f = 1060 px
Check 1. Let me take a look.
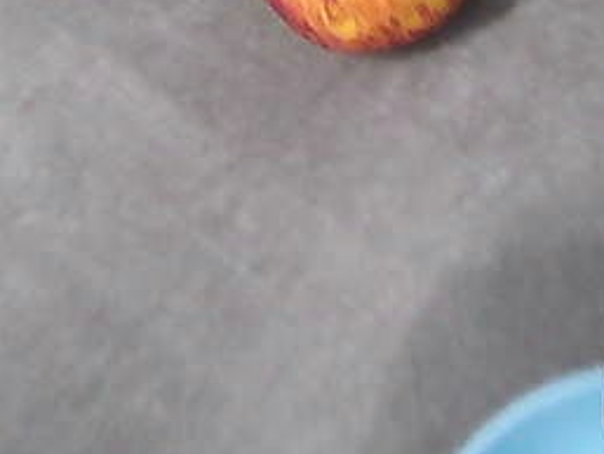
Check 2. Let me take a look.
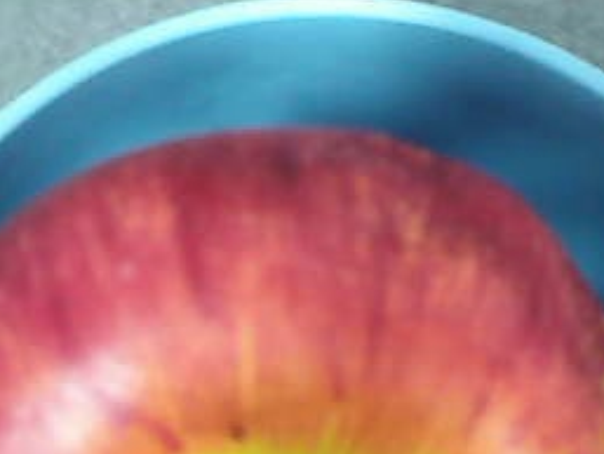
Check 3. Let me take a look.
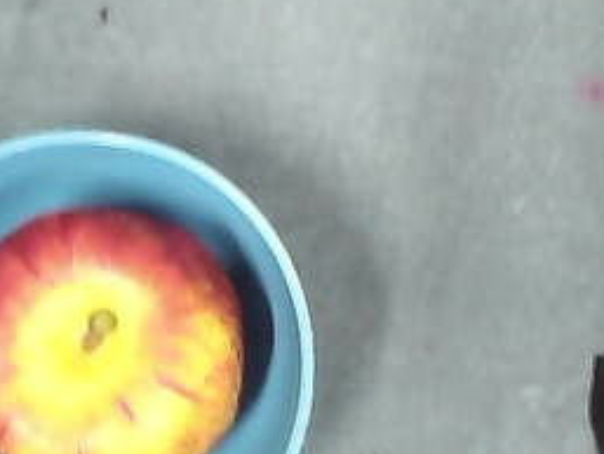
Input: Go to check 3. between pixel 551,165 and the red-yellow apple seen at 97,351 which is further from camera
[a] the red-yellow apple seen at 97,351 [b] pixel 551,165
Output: [b]
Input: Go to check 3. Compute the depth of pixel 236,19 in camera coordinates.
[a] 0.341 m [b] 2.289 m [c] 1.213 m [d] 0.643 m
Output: [a]
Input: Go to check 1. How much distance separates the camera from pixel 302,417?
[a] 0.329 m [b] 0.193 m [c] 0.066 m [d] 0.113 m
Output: [a]
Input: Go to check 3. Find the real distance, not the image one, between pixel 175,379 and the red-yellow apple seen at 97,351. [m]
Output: 0.019 m.
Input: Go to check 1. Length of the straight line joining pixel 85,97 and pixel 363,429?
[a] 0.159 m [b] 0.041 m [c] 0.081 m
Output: [a]
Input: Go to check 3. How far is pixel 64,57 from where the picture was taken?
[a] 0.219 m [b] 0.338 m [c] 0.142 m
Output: [b]
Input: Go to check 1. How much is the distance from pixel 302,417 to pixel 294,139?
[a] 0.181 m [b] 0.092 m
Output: [b]
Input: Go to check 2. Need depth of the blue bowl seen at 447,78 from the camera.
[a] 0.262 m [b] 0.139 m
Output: [b]
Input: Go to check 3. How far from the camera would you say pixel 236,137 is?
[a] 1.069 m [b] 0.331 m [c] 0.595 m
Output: [b]
